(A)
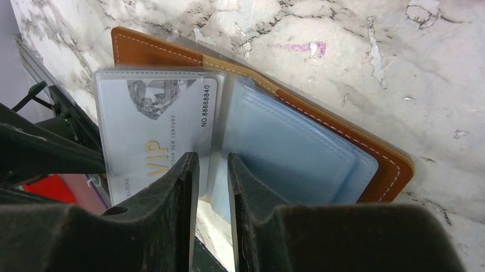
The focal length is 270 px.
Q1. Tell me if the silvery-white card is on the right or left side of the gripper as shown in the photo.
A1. left

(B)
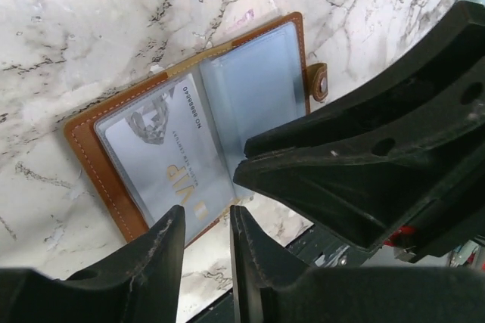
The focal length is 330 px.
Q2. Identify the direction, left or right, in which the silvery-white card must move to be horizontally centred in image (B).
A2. right

